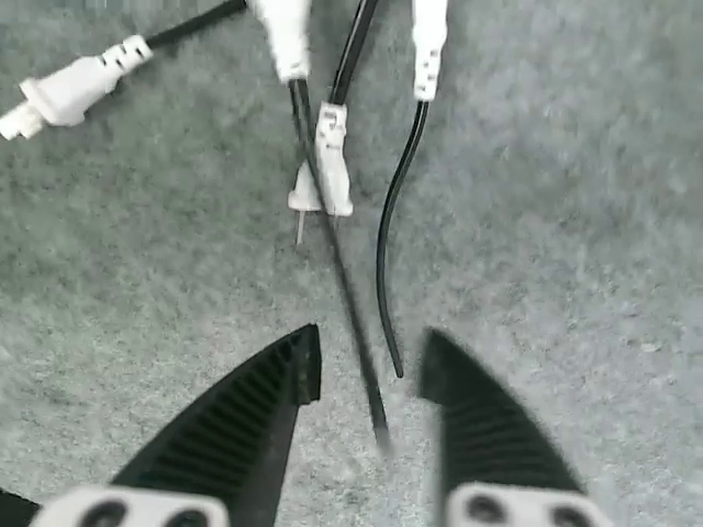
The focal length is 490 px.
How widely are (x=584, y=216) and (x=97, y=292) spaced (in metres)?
0.212

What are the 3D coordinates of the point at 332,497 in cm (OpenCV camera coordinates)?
(-1.5, 12.8, 27.2)

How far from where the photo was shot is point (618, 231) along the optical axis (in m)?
0.221

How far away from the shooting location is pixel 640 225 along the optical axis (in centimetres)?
22.0

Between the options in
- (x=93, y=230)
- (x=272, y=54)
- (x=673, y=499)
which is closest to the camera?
(x=272, y=54)

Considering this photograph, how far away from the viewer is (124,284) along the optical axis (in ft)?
0.690

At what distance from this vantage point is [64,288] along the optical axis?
0.683 feet

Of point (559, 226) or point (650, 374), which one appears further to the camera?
point (650, 374)

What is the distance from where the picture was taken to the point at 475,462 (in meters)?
0.086

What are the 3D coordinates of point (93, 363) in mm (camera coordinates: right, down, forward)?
(-120, 45, 225)

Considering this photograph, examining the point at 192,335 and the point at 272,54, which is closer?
the point at 272,54

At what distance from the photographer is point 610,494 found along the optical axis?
0.288 metres

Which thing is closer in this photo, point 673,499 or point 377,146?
point 377,146

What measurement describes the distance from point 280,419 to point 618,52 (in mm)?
185

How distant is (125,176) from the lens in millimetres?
192

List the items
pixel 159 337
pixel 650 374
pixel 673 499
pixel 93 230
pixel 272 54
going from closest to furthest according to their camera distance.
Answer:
1. pixel 272 54
2. pixel 93 230
3. pixel 159 337
4. pixel 650 374
5. pixel 673 499

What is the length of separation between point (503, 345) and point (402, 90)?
5.09 inches

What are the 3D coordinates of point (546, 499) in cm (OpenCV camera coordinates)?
(2.8, 3.5, 7.4)

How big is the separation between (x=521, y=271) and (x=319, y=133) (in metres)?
0.110

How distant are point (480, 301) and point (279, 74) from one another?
131 millimetres

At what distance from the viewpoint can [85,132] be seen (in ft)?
0.603

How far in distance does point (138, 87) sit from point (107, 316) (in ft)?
0.323

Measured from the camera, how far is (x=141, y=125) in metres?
0.185
